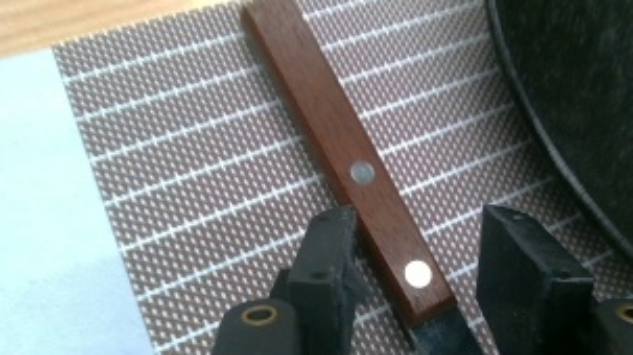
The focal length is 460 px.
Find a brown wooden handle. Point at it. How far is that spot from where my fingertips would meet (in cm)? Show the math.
Where the fingertips would meet: pixel (412, 246), depth ≈ 11.2 cm
Brown wooden handle: pixel (287, 46), depth ≈ 12.2 cm
Ahead = object depth - fingertip depth = 12.2 - 11.2 = 1.0 cm
Right of the fingertips ≈ -3.3 cm
Down from the fingertips ≈ -5.3 cm
Straight-line distance = √(ahead² + right² + down²) = √(1.0² + (-3.3)² + (-5.3)²) = 6.3 cm
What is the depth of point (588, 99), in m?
0.12
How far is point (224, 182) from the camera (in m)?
0.12
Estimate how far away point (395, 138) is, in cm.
12.8
